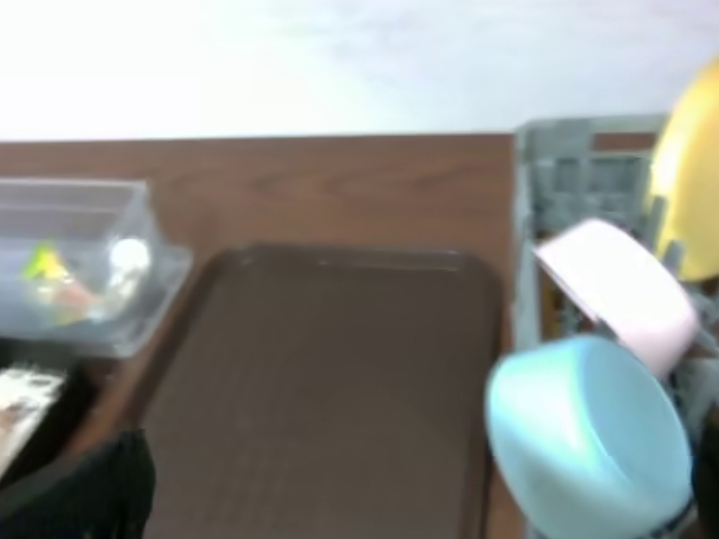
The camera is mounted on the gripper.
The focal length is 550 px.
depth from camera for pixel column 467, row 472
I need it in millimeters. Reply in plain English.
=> In camera coordinates, pixel column 467, row 472 has a depth of 386 mm.
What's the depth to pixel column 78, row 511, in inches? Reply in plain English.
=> Looking through the camera, pixel column 78, row 511 is about 3.2 in away.
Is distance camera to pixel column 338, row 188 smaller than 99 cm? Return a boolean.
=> true
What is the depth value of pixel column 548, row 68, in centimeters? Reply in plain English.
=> Looking through the camera, pixel column 548, row 68 is about 60.0 cm away.
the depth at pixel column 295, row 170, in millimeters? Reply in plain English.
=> In camera coordinates, pixel column 295, row 170 has a depth of 689 mm.
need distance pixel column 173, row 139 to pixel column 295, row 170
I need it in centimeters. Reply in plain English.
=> Pixel column 173, row 139 and pixel column 295, row 170 sit about 21.3 cm from each other.
